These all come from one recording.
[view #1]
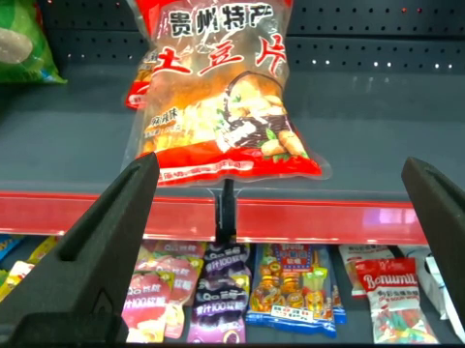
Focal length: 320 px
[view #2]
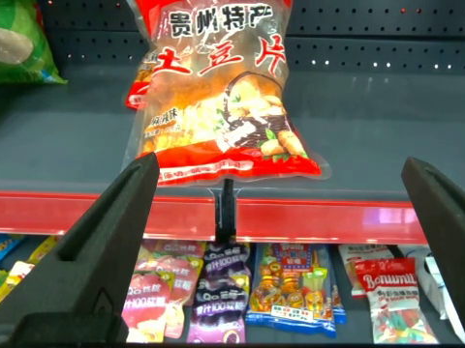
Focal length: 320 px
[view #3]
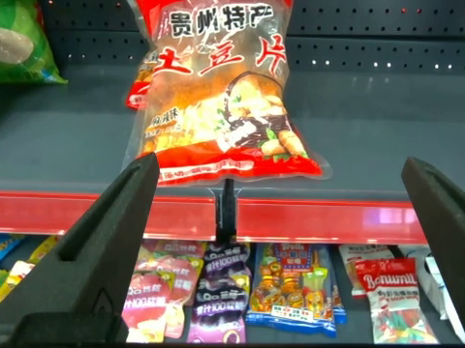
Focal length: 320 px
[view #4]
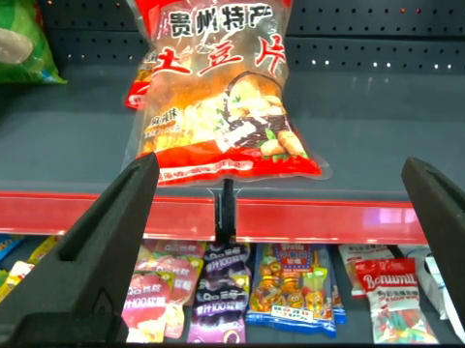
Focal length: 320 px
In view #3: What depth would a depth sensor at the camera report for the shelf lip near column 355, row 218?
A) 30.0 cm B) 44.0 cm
A) 30.0 cm
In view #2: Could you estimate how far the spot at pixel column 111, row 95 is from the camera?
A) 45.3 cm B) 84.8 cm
A) 45.3 cm
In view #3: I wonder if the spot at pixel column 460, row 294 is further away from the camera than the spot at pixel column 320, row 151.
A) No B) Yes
A) No
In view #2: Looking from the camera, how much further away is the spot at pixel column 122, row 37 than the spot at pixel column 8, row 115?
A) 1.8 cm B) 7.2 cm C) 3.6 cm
B) 7.2 cm
